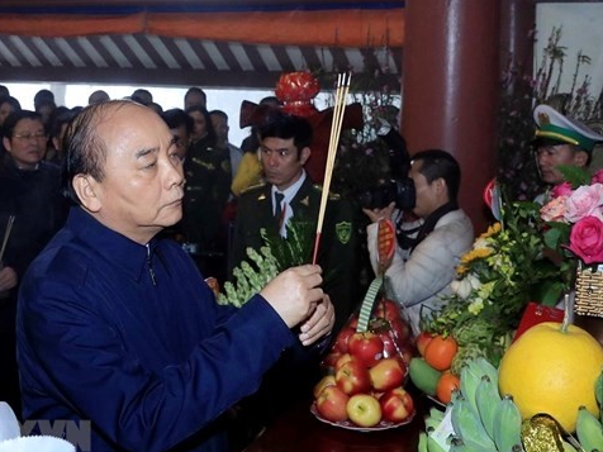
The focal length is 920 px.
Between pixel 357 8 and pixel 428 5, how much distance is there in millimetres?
2172

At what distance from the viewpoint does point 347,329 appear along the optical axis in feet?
6.69

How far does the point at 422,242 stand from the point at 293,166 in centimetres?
69

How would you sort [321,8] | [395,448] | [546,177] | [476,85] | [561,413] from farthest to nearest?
1. [321,8]
2. [476,85]
3. [546,177]
4. [395,448]
5. [561,413]

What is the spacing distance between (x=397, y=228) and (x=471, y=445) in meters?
2.28

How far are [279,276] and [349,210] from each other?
2.03 m

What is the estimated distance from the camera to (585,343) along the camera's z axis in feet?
4.02

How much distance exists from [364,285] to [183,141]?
3.95 feet

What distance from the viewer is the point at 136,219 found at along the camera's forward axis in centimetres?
135

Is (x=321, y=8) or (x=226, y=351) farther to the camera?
(x=321, y=8)

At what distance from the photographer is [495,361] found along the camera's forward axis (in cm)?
174

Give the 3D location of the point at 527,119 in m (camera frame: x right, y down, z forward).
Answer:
(1.12, -0.53, 4.54)

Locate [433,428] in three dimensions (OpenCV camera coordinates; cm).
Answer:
(17, 26, 119)

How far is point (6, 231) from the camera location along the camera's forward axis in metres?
3.24

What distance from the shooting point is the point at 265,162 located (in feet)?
11.3

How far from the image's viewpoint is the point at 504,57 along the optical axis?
215 inches

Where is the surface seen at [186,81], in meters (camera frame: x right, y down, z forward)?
(-0.94, -1.19, 7.58)

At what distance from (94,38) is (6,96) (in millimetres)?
2281

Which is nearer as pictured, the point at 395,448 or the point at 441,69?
the point at 395,448

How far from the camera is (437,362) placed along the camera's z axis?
1.91 metres

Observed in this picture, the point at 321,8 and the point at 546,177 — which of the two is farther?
the point at 321,8

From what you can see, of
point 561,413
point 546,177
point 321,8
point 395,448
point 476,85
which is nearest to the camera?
point 561,413

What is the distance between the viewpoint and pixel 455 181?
10.5ft
